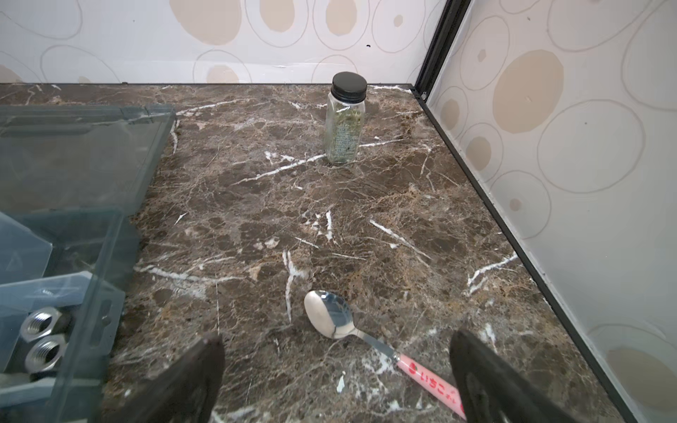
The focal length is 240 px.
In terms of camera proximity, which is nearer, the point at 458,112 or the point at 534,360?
the point at 534,360

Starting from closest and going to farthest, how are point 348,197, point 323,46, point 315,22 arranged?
point 348,197 < point 315,22 < point 323,46

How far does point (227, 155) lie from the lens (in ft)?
1.103

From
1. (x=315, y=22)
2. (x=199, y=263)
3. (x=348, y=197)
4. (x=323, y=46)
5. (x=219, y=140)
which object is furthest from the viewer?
(x=323, y=46)

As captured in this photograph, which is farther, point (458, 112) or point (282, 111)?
point (458, 112)

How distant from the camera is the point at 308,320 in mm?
234

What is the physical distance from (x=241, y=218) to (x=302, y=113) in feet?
0.705

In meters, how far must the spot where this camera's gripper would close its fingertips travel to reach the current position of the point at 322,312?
0.138

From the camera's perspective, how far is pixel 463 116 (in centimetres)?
46.5

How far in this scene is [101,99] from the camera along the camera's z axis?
0.367 m

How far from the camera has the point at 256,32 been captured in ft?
1.379

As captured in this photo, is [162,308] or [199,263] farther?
[199,263]

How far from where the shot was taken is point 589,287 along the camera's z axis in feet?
0.981

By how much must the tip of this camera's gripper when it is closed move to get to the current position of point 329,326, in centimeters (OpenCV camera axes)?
(-0.8, 5.2, 12.7)

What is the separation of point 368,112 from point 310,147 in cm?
14.4

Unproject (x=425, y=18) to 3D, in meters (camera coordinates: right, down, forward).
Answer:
(0.167, -0.342, 0.456)

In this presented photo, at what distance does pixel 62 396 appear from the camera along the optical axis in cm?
14.7

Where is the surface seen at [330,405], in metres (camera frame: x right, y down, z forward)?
(-0.007, 0.154, 0.199)

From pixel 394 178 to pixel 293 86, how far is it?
0.264 metres

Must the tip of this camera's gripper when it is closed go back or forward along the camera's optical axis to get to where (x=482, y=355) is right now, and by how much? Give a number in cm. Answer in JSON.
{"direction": "back", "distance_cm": 1.7}

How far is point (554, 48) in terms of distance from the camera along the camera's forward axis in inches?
12.24

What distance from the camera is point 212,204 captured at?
0.290 m

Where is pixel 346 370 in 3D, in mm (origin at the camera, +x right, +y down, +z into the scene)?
(7, 136, 214)

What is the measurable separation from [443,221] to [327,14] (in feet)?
1.271

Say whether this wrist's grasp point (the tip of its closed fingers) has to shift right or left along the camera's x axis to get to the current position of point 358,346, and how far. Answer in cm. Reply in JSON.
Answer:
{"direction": "right", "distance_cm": 2.0}

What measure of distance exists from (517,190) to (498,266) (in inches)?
6.03

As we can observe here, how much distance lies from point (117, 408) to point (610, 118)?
53.7cm
